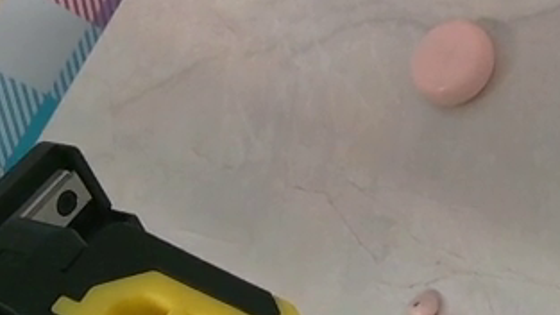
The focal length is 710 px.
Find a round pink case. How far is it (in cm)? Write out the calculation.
Location: (453, 61)
Endpoints: (453, 20), (453, 106)
Size in the image = 106 − 20 = 86 px
Real size ≈ 4.9 cm
Distance = focal length × real size ÷ size in the image = 710 × 4.9 ÷ 86 = 40.5 cm
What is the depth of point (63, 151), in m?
0.16
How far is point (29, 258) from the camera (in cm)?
13.0
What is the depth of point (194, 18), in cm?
59.3
